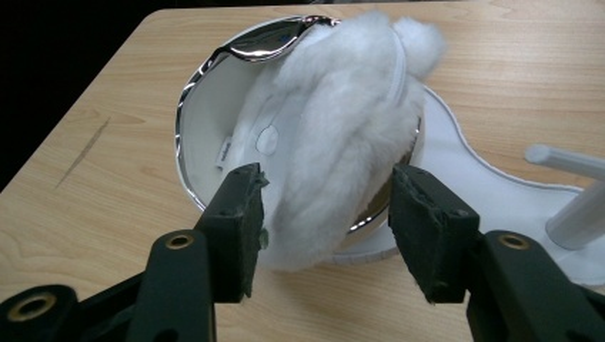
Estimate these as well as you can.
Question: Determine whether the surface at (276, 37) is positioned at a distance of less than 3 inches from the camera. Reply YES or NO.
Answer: NO.

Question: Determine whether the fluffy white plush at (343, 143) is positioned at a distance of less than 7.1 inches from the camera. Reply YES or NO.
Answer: YES.

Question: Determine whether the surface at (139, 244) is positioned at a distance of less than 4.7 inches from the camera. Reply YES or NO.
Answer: NO.

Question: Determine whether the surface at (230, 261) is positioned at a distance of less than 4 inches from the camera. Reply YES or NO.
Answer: YES.

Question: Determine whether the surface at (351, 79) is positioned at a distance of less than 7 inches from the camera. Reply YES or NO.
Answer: YES.

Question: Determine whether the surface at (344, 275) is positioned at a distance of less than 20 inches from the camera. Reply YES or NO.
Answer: YES.

